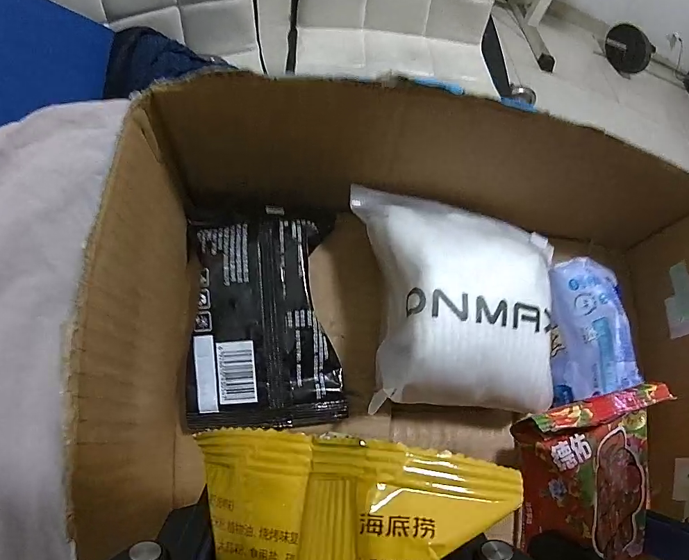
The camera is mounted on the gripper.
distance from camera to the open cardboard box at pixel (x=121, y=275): 15 cm.
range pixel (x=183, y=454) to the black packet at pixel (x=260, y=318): 8 cm.
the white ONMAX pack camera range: 19 cm.
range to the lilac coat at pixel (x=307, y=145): Can't see any lilac coat.
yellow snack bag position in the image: (x=350, y=533)
